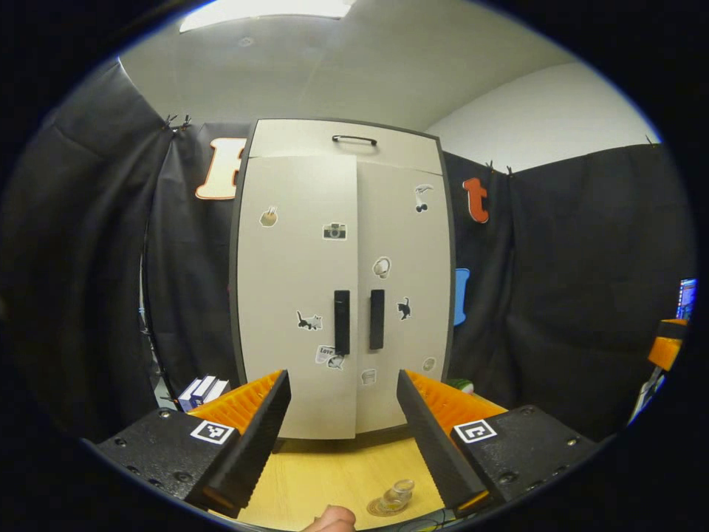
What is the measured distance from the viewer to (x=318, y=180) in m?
0.440

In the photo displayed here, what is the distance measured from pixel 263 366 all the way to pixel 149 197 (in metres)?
0.760

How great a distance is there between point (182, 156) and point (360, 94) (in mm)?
1798

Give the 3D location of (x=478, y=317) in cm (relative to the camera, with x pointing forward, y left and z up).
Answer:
(106.6, -63.6, -29.4)

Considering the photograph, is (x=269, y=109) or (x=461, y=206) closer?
(x=461, y=206)

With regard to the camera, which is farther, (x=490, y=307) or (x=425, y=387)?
(x=490, y=307)

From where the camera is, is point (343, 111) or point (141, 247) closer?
point (141, 247)

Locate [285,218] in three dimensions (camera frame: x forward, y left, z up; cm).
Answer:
(43.8, 13.4, 10.6)

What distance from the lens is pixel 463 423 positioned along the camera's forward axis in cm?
7.5

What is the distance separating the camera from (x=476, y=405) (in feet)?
0.290

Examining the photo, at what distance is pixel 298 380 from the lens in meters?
0.428

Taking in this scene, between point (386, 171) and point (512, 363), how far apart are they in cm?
124.9

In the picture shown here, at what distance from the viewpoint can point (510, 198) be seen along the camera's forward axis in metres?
1.121

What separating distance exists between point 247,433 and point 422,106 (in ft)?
8.492

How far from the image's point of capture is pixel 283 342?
1.422 feet

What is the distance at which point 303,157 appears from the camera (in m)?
0.449

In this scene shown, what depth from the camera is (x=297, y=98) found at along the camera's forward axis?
1662 millimetres

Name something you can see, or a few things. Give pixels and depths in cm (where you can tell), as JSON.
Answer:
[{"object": "tall pale-grey cabinet", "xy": [345, 289], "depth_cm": 43.0}, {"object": "round clear coaster", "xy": [382, 508]}, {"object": "light wooden table", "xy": [330, 473]}]
